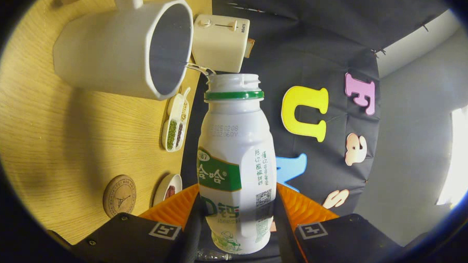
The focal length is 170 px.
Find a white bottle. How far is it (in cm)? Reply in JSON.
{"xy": [235, 162], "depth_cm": 9.3}
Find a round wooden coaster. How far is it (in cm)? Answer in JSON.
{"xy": [120, 188], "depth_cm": 20.8}
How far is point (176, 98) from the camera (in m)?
0.421
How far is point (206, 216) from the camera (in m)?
0.113
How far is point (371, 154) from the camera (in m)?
0.966
